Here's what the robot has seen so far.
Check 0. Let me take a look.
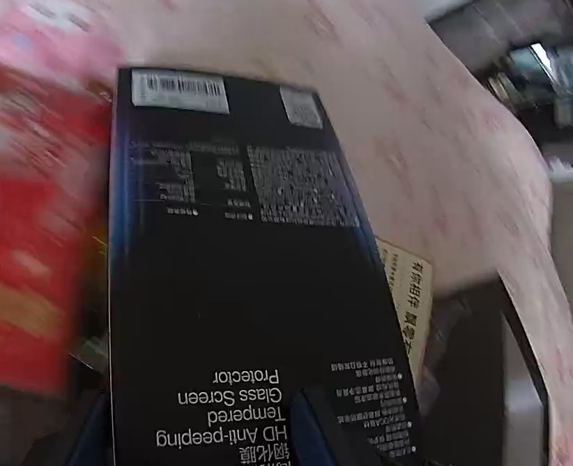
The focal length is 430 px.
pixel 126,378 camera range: 0.102 m.
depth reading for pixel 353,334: 0.139 m.
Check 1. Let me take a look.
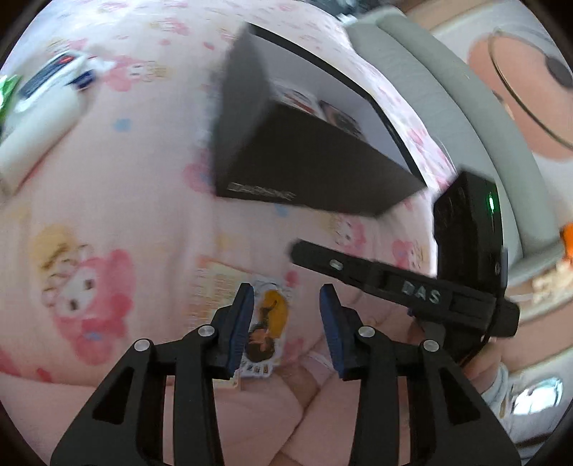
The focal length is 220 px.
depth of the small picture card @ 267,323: 0.205 m.
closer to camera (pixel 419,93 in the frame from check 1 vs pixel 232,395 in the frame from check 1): Pixel 232,395 in the frame from check 1.
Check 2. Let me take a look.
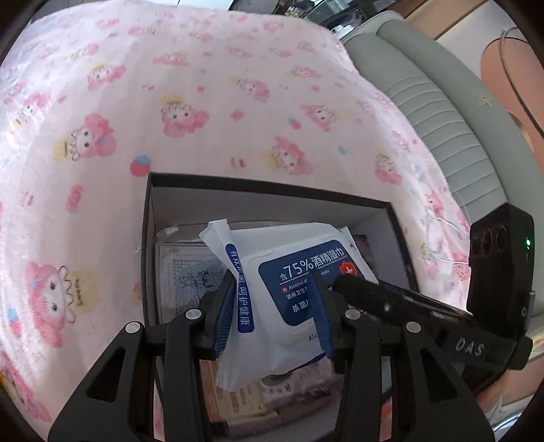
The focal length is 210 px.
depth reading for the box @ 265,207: 0.204 m.
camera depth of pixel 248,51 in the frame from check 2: 0.469 m.
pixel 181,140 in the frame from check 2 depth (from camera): 0.255 m.
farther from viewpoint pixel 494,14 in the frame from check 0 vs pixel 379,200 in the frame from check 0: Pixel 494,14 in the frame from check 0.
